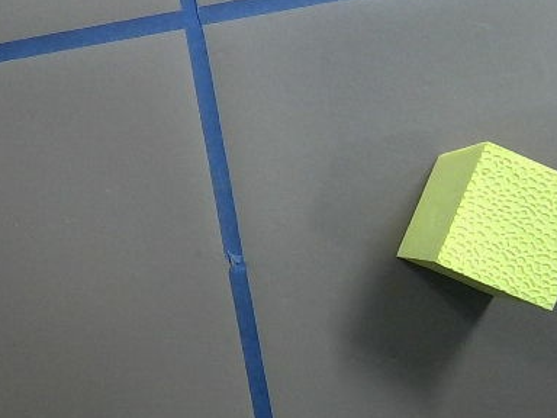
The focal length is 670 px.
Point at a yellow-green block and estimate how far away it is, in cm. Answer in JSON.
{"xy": [499, 221], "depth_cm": 31.1}
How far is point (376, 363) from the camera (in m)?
0.375
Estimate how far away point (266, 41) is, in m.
0.366
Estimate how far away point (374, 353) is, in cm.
37.4
